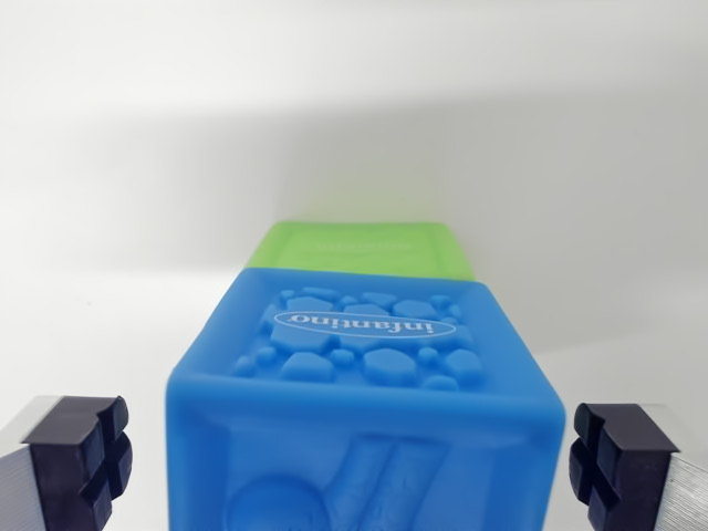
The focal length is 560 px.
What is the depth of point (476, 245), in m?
0.177
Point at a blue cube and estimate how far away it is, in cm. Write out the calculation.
Location: (340, 401)
Opposite edges: (167, 399), (558, 399)
Size in pixels = 558 - 167 = 391 px
Actual size ≈ 5.4 cm
Distance = focal length * actual size / size in pixels = 560 * 5.4 / 391 = 7.7 cm
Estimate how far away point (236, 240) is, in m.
0.177
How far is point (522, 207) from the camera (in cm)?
17.3
